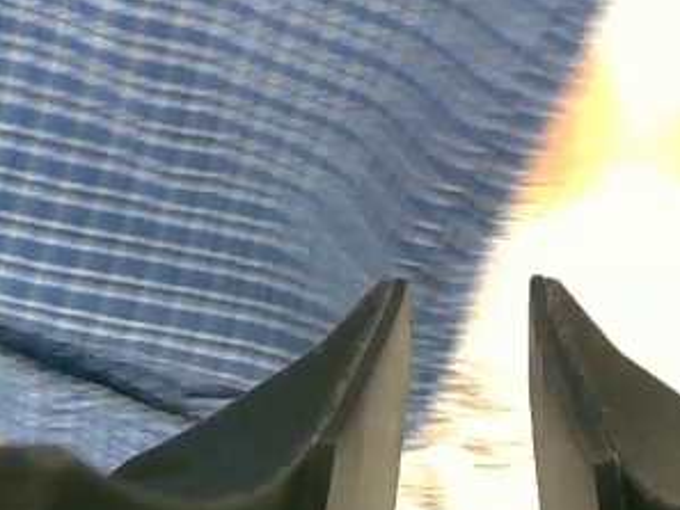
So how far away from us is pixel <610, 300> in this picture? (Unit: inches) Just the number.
8.9

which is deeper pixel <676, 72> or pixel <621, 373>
pixel <676, 72>

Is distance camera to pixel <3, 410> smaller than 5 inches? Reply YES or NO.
NO.

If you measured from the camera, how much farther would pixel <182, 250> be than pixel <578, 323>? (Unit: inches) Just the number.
4.1

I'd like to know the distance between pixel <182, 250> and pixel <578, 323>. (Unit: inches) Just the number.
5.0

